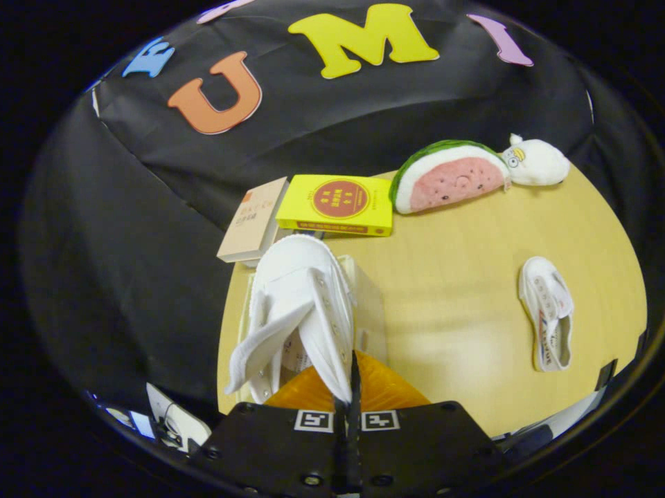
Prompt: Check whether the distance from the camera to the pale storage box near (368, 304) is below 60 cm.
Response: Yes.

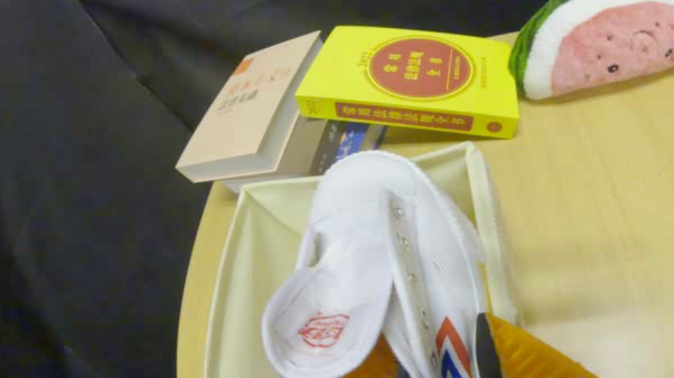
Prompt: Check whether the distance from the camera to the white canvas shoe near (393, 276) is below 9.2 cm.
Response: No.

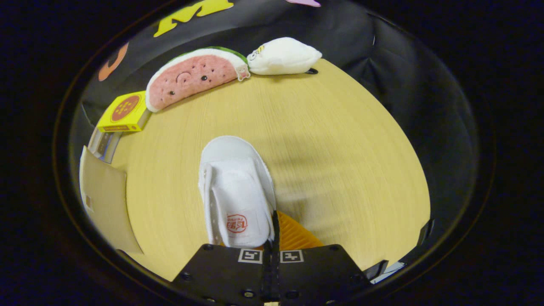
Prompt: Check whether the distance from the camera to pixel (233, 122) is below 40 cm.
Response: Yes.

